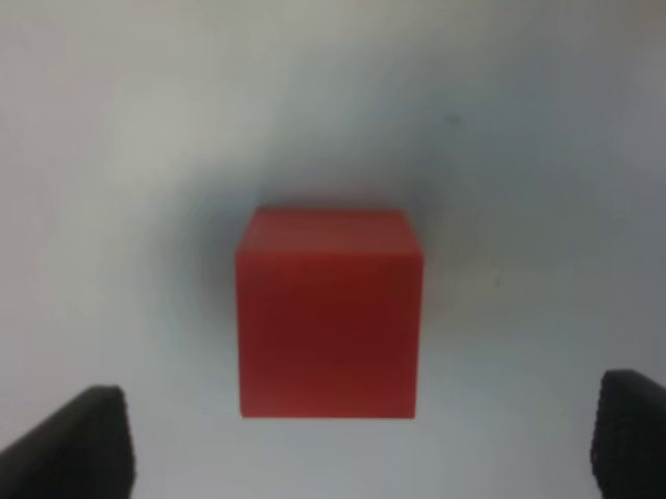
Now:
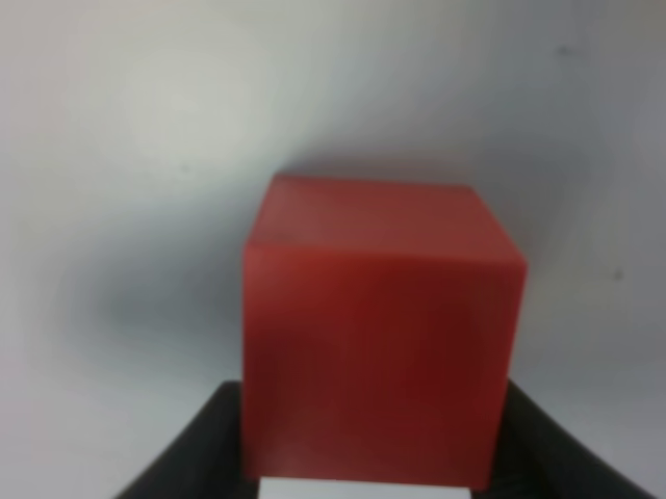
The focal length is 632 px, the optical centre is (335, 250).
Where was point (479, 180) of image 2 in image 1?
[396, 208]
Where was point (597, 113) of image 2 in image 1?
[479, 164]
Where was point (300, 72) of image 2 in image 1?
[268, 125]
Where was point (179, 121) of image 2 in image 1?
[178, 156]
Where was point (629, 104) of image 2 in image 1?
[501, 158]
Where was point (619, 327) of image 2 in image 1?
[500, 323]
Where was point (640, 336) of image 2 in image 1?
[515, 330]
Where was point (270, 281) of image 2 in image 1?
[237, 265]
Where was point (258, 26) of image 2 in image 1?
[239, 92]
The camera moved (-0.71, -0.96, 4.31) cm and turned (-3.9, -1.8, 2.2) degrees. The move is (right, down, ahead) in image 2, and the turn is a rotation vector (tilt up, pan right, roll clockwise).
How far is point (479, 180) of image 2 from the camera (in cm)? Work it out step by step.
In image 1: (396, 208)
Lens distortion: small
With the camera's turn undone = (396, 208) rotated by (3.9, 1.8, -2.2) degrees = (414, 162)
Parallax in x = 414 − 479 = -65 px
Pixels from centre = 414 − 335 = 79 px
Depth = (focal length × move right − pixels from centre × move ahead) ÷ parallax = (632 × (-0.71) − 79 × 4.31) ÷ (-65) = (-448.72 − 340.49) ÷ (-65) = -789.21 ÷ (-65) = 12.1 cm
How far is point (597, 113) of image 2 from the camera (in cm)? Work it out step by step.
In image 1: (479, 164)
Lens distortion: small
With the camera's turn undone = (479, 164) rotated by (3.9, 1.8, -2.2) degrees = (498, 113)
Parallax in x = 498 − 597 = -99 px
Pixels from centre = 498 − 335 = 163 px
Depth = (focal length × move right − pixels from centre × move ahead) ÷ parallax = (632 × (-0.71) − 163 × 4.31) ÷ (-99) = (-448.72 − 702.53) ÷ (-99) = -1151.25 ÷ (-99) = 11.6 cm
